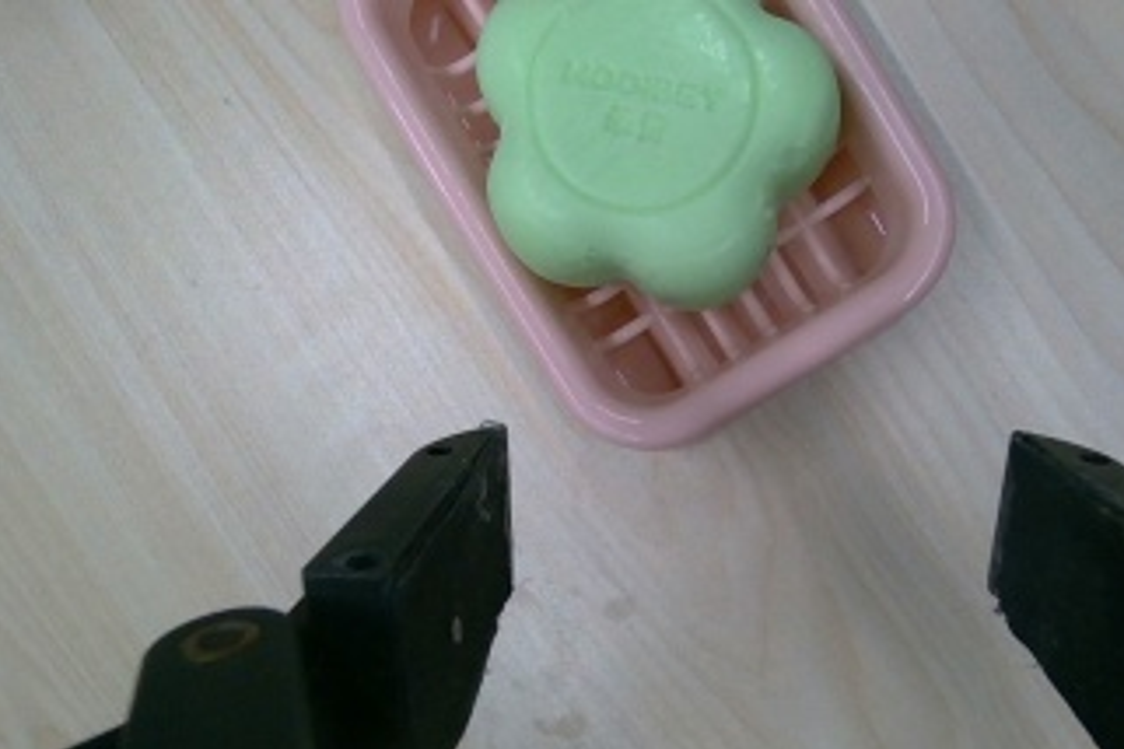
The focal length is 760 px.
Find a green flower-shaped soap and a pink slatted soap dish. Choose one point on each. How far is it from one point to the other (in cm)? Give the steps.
Green flower-shaped soap: at (660, 134), depth ≈ 12.6 cm
Pink slatted soap dish: at (761, 358), depth ≈ 14.6 cm
Gap in the image plane ≈ 4.0 cm
Depth gap = 14.6 - 12.6 = 2.0 cm
Straight-line distance = sqrt(gap in the image plane^2 + depth gap^2) = sqrt(4.0^2 + 2.0^2) = 4.5 cm
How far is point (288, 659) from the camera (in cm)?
6.2
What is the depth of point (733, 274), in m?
0.130
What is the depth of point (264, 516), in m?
0.191
